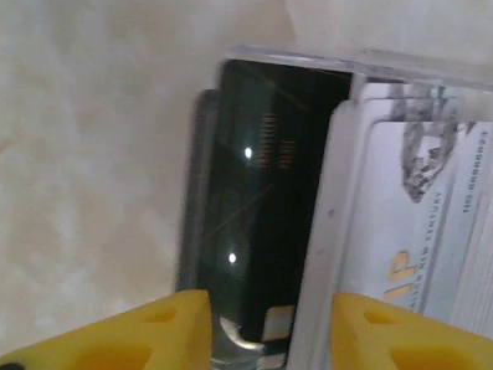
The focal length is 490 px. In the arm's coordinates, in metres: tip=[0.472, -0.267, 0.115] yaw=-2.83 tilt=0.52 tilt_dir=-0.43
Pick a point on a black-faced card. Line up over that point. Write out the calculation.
Black-faced card: pixel (262, 184)
Spot straight below the gripper: (313, 268)
Offset right in the image ≈ -0.015 m
Offset up in the image ≈ 0.019 m
Image right, in the arm's axes = (cos(yaw), sin(yaw)) = (cos(-2.83), sin(-2.83)) = (-0.952, -0.307)
Image up, in the arm's axes = (-sin(yaw), cos(yaw)) = (0.307, -0.952)
Move = offset right × image right + offset up × image up = -0.015 × (-0.952, -0.307) + 0.019 × (0.307, -0.952) = (0.020, -0.013) m
Target = tip + move = (0.472, -0.267) + (0.020, -0.013) = (0.492, -0.280) m
Length of the move = √(0.020² + (-0.013)²) = 0.024 m
Already lined up (within 0.02 m)? 0.024 ≥ 0.02, so no
